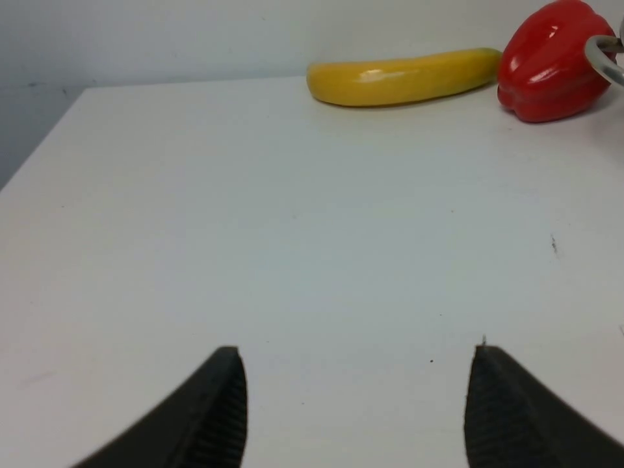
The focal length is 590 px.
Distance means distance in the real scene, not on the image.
As the crow flies, point (x=567, y=316) to point (x=156, y=23) is 0.41m.
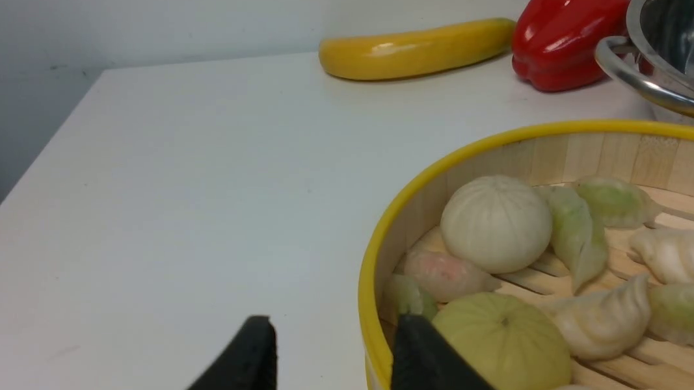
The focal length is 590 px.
As the crow flies, the steamer @ (x=555, y=155) to point (x=343, y=314) is 0.15m.
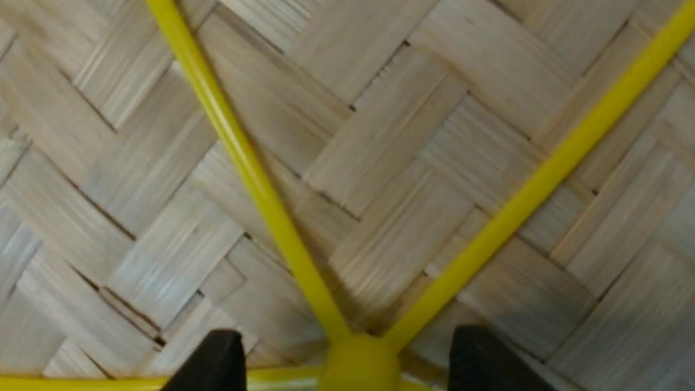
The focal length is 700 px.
As the crow flies, point (x=144, y=96) to the lid @ (x=291, y=107) is 0.03m.
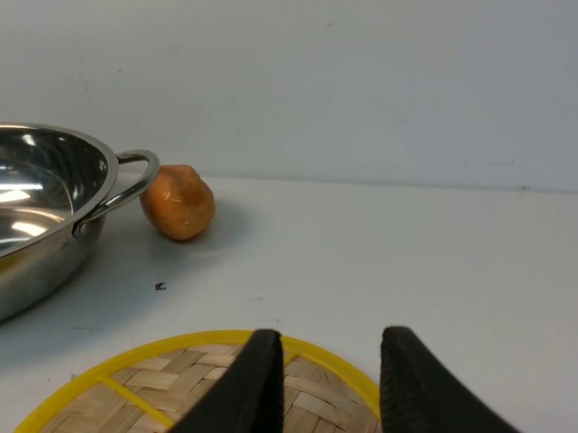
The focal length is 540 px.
As the crow flies, point (x=153, y=157) to the lid @ (x=160, y=375) is 0.20m.
